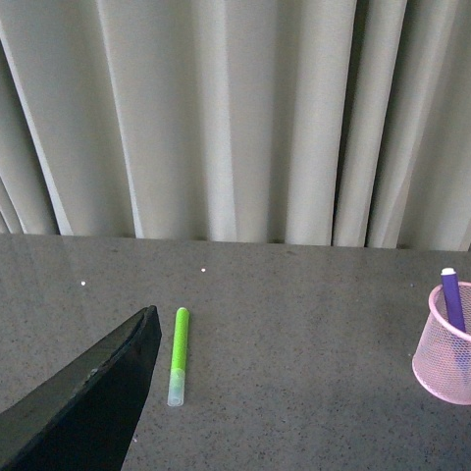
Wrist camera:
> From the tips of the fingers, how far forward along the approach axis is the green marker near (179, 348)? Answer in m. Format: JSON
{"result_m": 0.242}
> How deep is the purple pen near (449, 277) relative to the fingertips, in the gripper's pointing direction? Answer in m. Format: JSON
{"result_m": 0.245}
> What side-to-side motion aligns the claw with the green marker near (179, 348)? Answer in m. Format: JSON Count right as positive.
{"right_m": -0.120}
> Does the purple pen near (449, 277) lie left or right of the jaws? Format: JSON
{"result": "right"}
